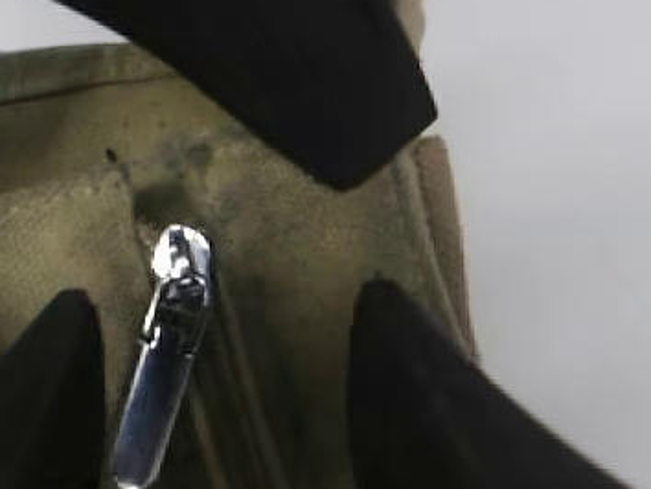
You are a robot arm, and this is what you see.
[request] From the camera's viewpoint, is the spot at pixel 475,267 closer in than the spot at pixel 249,216?
[reply] No.
[request] How far off is the spot at pixel 289,342 from the spot at pixel 475,267 (cm)? Tell me briefly.
[reply] It's about 21.5 cm.
[request] What's the camera depth reading for the spot at pixel 624,353 (cm)? Tell me briefly.
[reply] Maybe 34.5 cm.
